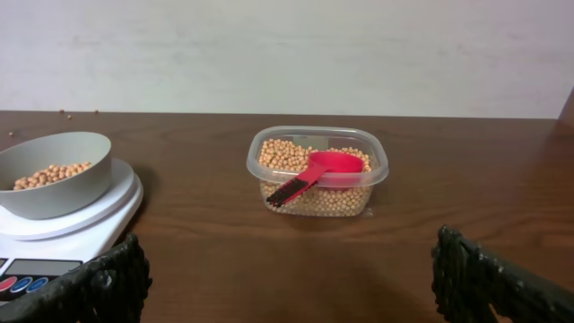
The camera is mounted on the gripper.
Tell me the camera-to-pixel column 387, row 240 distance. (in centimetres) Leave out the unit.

31.6

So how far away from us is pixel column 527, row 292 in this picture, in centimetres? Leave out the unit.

5.8

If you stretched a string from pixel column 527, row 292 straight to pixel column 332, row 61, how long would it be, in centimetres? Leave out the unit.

54.3

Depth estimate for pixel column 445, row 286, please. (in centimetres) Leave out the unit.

8.3

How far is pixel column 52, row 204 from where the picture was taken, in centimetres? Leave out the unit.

27.2

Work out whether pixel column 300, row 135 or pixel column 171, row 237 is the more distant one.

pixel column 300, row 135

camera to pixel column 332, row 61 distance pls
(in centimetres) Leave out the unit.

55.5

